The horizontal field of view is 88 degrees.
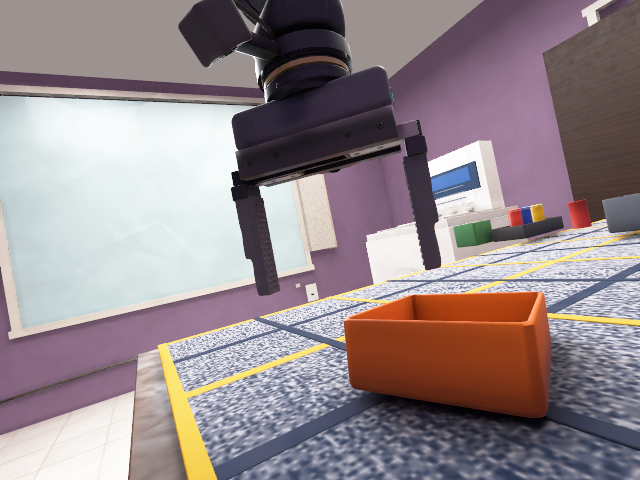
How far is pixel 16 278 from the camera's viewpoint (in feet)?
8.033

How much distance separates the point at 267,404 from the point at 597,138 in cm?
282.9

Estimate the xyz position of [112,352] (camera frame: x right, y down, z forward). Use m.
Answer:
(-1.701, 0.922, 2.707)

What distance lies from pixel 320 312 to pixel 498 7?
3.352 metres

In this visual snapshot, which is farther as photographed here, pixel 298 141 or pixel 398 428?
pixel 298 141

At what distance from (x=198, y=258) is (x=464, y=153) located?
237.6 centimetres

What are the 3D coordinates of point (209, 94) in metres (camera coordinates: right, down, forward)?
(-1.113, -1.466, 3.327)

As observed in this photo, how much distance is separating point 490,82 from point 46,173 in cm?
377.5

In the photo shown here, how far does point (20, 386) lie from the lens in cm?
242.2

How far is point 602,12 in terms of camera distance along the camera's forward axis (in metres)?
2.200

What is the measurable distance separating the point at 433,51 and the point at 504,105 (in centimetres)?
102.1

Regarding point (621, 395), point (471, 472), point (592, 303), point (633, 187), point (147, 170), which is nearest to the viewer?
point (471, 472)

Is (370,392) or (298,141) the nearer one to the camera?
(298,141)

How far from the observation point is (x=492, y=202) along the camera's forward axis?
2.020m

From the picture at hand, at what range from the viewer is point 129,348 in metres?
2.766

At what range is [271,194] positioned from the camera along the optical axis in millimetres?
3478

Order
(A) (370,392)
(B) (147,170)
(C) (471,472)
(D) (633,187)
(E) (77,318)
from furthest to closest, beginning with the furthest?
(B) (147,170) → (E) (77,318) → (D) (633,187) → (A) (370,392) → (C) (471,472)

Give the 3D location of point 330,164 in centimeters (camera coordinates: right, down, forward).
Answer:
(0.8, -5.7, 25.1)

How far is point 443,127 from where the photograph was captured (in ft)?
11.171

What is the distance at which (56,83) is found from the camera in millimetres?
2733

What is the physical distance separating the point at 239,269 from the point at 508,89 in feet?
9.458

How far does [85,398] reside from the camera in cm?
259.2

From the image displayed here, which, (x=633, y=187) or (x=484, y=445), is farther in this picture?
(x=633, y=187)
